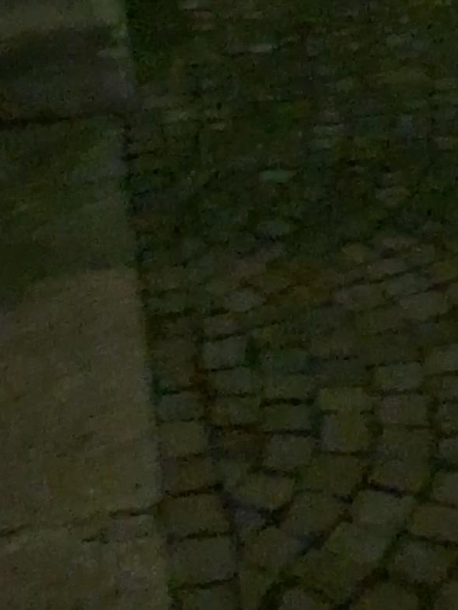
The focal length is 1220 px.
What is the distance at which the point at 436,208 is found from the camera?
9.50 feet

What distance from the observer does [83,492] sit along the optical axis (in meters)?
2.12

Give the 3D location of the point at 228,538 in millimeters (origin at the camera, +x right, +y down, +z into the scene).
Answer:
(-1, 374, 1994)

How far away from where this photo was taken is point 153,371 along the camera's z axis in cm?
241

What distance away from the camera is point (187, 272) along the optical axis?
8.94ft

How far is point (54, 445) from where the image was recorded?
2.23 m

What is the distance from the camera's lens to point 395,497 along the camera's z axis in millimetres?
2055

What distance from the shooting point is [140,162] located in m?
3.19

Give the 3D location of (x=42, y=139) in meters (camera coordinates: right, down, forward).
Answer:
(-0.51, -0.45, 3.34)

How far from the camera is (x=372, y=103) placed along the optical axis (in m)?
3.44

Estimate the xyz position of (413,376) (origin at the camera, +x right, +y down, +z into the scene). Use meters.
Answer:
(0.35, 0.14, 2.35)

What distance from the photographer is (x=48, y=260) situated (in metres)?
2.82
